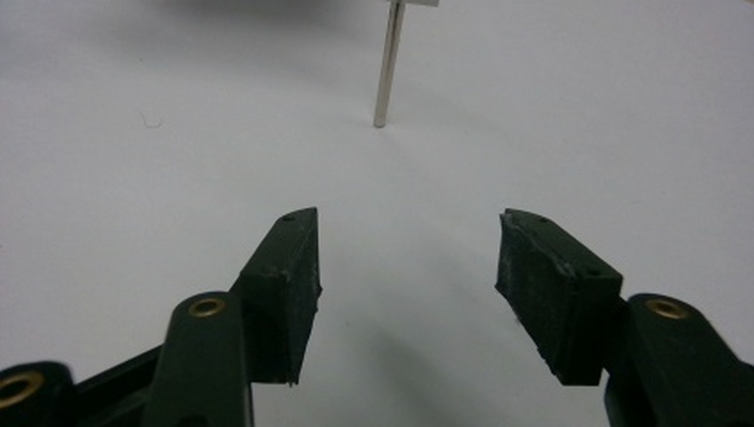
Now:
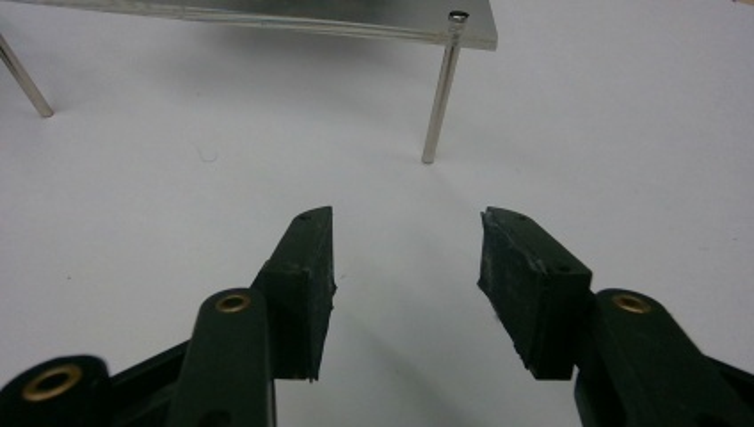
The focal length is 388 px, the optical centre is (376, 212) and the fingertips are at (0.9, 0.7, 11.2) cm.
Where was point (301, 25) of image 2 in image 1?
out of view
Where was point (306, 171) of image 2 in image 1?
[258, 138]
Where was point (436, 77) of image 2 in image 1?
[382, 37]
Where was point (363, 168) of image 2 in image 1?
[315, 133]
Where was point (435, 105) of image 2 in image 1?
[383, 67]
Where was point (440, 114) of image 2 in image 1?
[388, 77]
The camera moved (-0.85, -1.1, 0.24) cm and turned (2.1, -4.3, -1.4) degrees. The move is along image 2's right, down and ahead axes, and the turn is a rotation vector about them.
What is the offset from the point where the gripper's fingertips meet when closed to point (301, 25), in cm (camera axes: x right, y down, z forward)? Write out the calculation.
Match in image 1: out of view, so can't triangulate
Depth ~ 14.5 cm
Right of the camera = (x - centre x) * depth / focal length = (301 - 376) * 14.5 / 388 = -2.8 cm
Down from the camera = (y - centre y) * depth / focal length = (25 - 212) * 14.5 / 388 = -7.0 cm
From the fingertips = (right, down, depth) - fingertips = (-2.8, -7.0, 14.5) - (0.9, 0.7, 11.2) = (-3.7, -7.7, 3.3) cm
Between the fingers? no
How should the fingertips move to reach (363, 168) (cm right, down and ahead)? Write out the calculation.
Match in image 1: (315, 133)
Lens distortion: small
Corrected for the turn = (315, 133) rotated by (-2.1, 4.3, 1.4) degrees = (347, 147)
Parallax in y = 147 - 168 = -21 px
Pixels from centre = 147 - 212 = -65 px
Depth = (focal length * move down - pixels from centre * move ahead) / parallax = (388 * (-1.1) - (-65) * 0.24) / (-21) = (-426.8 - (-15.6)) / (-21) = -411.2 / (-21) = 19.6 cm
Right of the camera = (x - centre x) * depth / focal length = (363 - 376) * 19.6 / 388 = -0.7 cm
Down from the camera = (y - centre y) * depth / focal length = (168 - 212) * 19.6 / 388 = -2.2 cm
From the fingertips = (right, down, depth) - fingertips = (-0.7, -2.2, 19.6) - (0.9, 0.7, 11.2) = (-1.6, -2.9, 8.4) cm
Between the fingers? no
